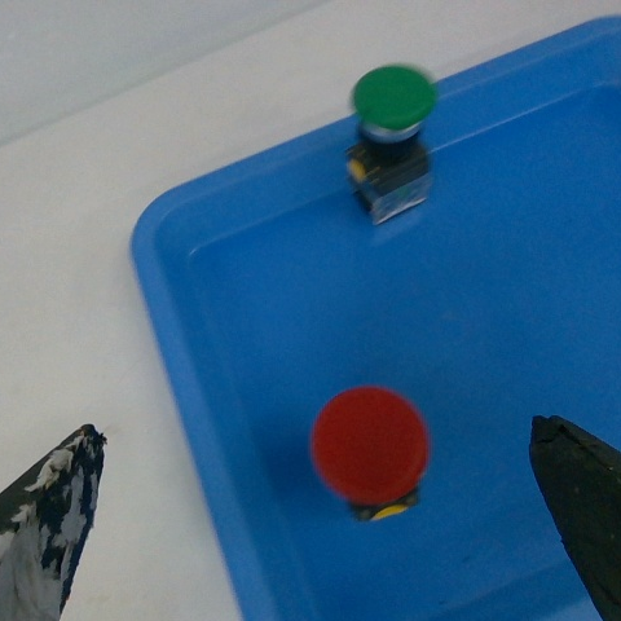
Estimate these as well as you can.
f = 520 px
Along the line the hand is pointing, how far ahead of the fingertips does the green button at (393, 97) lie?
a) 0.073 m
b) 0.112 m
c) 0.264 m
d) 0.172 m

d

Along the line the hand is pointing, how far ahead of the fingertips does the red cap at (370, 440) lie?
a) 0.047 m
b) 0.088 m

a

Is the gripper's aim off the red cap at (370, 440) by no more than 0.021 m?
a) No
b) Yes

a

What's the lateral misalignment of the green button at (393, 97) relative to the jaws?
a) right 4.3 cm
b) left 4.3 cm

a

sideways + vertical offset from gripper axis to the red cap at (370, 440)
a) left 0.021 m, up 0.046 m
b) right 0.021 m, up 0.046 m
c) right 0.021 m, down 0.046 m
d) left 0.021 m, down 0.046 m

c

